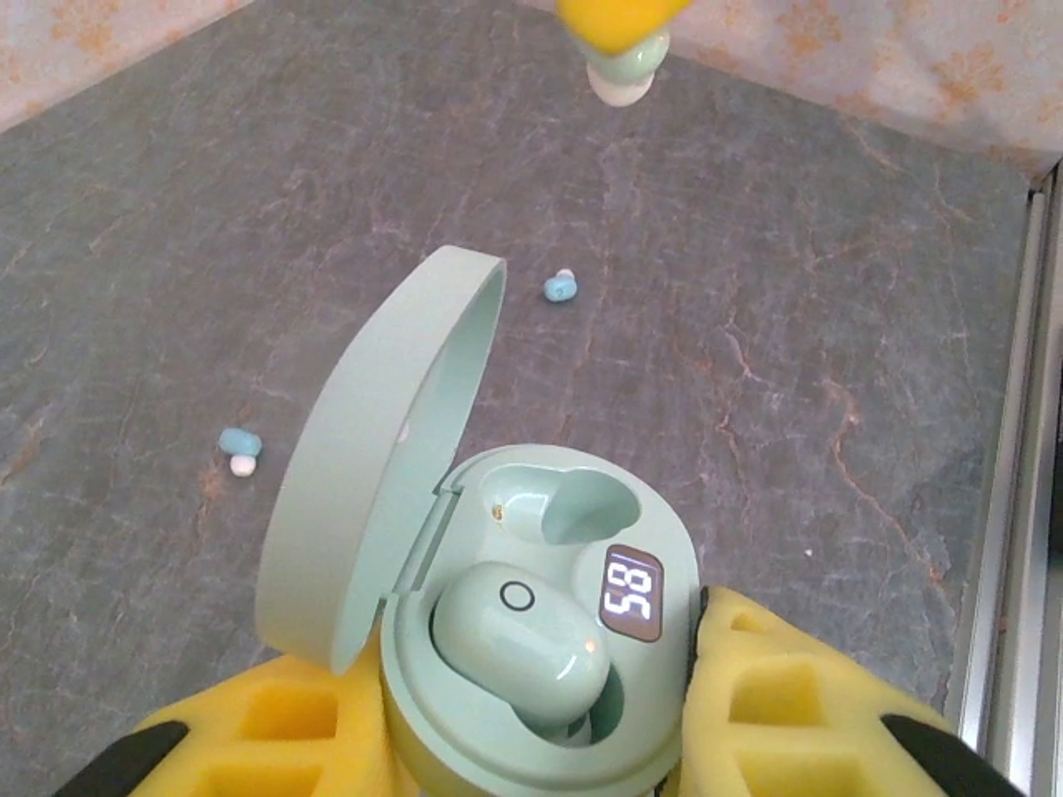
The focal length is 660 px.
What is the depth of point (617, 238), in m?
0.462
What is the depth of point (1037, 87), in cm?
54.3
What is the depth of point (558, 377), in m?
0.388
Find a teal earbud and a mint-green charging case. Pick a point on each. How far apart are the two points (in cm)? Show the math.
Teal earbud: pixel (510, 631), depth ≈ 7.1 cm
Mint-green charging case: pixel (585, 510), depth ≈ 10.9 cm
Difference in the image plane ≈ 1.4 cm
Depth difference = 10.9 - 7.1 = 3.8 cm
Total distance = √(difference in the image plane² + depth difference²) = √(1.4² + 3.8²) = 4.0 cm
